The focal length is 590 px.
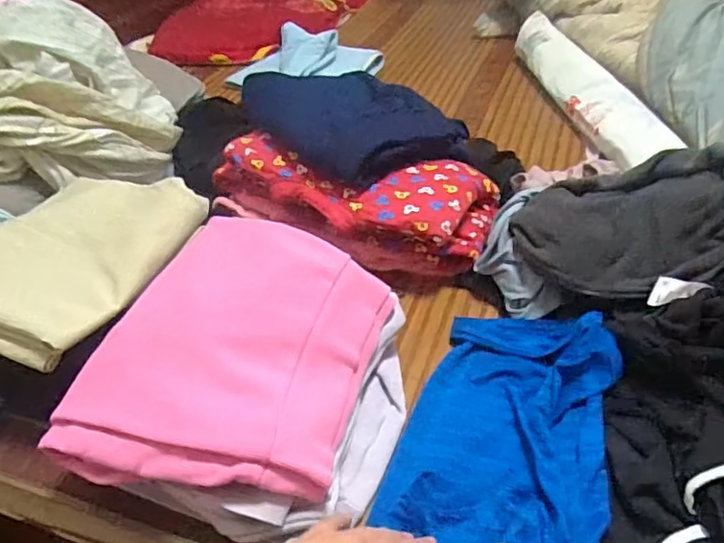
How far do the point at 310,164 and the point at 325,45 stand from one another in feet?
1.94

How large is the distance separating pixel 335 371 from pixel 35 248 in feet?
1.18

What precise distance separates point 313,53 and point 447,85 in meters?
0.30

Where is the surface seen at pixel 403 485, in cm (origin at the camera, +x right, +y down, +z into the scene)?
(3.7, 19.4, 53.3)

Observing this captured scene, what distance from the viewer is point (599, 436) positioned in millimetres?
538

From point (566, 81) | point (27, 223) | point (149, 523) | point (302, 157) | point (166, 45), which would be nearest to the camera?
point (149, 523)

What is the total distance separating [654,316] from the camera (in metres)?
0.58

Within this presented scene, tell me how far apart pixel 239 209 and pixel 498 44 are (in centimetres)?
86.8

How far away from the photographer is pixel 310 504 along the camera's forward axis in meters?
0.50

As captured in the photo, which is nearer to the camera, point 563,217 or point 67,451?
point 67,451

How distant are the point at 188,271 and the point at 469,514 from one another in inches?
13.54

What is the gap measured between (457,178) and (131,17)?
3.383 ft

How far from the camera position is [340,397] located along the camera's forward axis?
0.56 meters

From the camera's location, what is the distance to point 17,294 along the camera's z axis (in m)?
0.58

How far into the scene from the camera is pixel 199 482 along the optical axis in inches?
18.99

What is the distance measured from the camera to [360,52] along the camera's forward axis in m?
1.29

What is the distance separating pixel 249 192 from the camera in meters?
0.87

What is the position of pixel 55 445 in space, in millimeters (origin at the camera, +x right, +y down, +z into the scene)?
(-257, 146, 492)

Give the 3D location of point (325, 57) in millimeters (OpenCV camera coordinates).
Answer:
(-79, -462, 1269)

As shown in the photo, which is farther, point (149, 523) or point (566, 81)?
point (566, 81)

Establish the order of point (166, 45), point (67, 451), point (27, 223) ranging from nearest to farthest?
point (67, 451), point (27, 223), point (166, 45)

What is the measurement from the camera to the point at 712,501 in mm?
455

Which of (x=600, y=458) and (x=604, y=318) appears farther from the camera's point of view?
(x=604, y=318)
